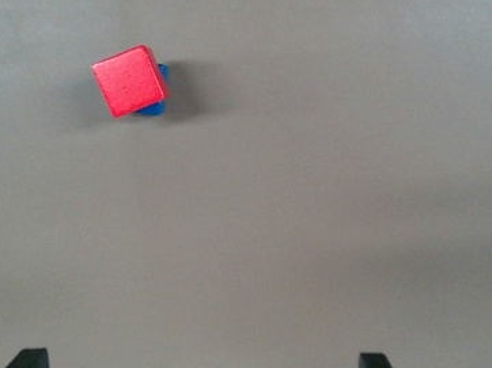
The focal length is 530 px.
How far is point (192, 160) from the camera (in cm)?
56.4
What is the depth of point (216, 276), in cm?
58.8
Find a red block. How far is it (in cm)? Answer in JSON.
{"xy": [129, 80], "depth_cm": 45.3}
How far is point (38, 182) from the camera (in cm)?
56.4
